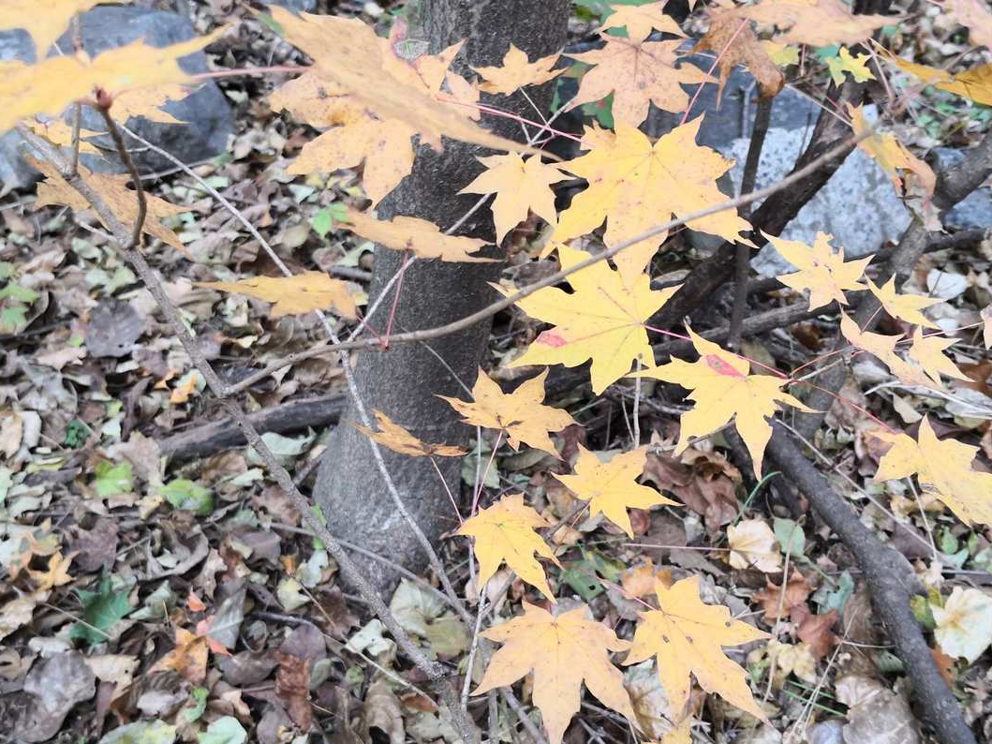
### Camera distance of the yellow maple leaf near 989,87? Answer in cm. A rough figure will do.
roughly 37 centimeters

### Camera distance of the lobed maple leaf near 645,189? Answer in cm. A rough figure will do.
roughly 43 centimeters

### Camera distance of the yellow leaf with spots near 593,321? Answer in cm. A rough figure will do.
roughly 43 centimeters

### Camera distance of the spot at pixel 216,695? Answer in cm. A rough figure will do.
roughly 64 centimeters

